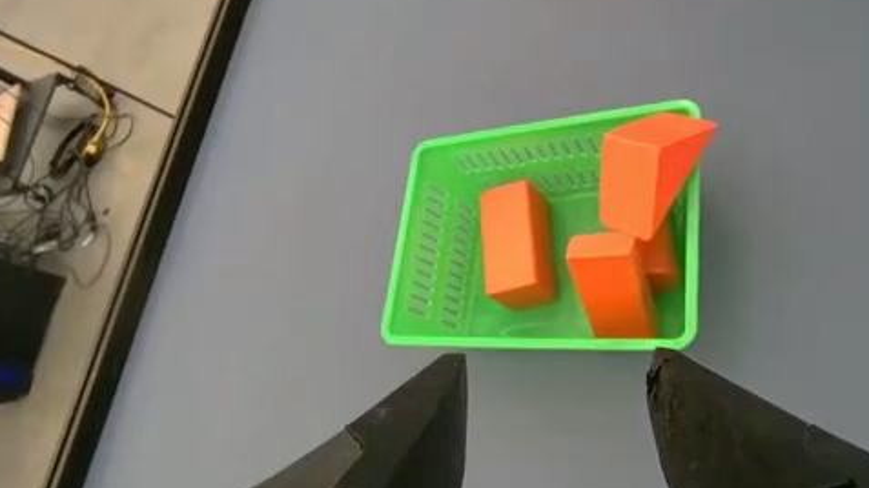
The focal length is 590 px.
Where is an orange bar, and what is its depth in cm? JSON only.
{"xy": [516, 213], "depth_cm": 31.2}
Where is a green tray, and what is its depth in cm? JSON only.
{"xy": [443, 314], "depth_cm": 32.1}
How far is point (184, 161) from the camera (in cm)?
51.1
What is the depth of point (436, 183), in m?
0.33
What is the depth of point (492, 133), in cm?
30.5
